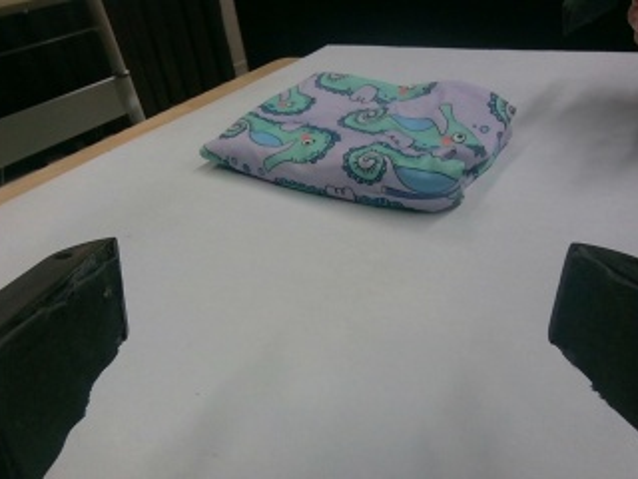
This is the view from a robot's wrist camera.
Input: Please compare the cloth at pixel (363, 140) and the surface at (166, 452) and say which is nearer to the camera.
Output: surface at (166, 452)
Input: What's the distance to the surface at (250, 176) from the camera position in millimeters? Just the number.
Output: 358
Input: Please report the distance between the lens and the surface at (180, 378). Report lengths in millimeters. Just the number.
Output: 202
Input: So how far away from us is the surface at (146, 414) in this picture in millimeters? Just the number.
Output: 188
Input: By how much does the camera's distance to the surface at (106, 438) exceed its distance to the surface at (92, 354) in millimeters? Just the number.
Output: 105
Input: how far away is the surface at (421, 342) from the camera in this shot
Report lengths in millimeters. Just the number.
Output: 205
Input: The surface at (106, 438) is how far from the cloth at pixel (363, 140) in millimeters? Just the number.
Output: 239
